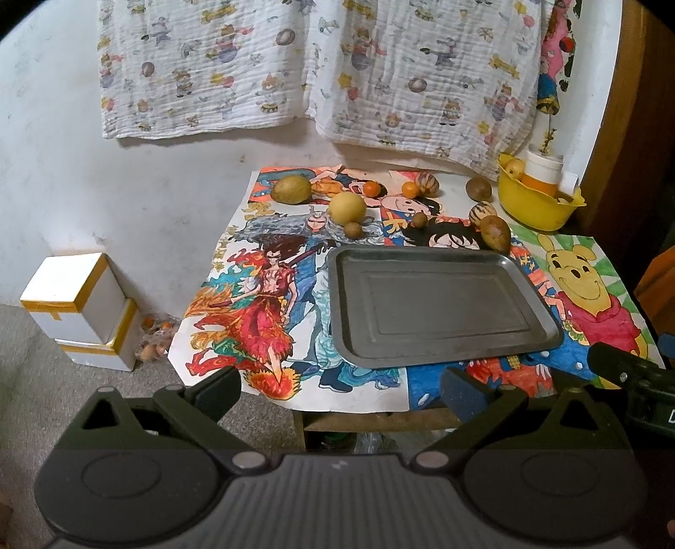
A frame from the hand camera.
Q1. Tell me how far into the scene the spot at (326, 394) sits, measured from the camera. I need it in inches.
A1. 11.6

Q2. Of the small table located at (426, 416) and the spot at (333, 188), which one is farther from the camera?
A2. spot at (333, 188)

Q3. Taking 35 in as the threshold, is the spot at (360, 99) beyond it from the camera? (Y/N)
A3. N

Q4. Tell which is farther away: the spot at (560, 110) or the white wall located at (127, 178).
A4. white wall located at (127, 178)

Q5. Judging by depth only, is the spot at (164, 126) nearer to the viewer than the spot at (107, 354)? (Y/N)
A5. Y

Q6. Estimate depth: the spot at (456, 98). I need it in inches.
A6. 19.8

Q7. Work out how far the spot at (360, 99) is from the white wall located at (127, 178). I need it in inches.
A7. 24.2

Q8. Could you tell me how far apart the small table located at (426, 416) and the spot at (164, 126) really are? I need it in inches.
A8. 28.9

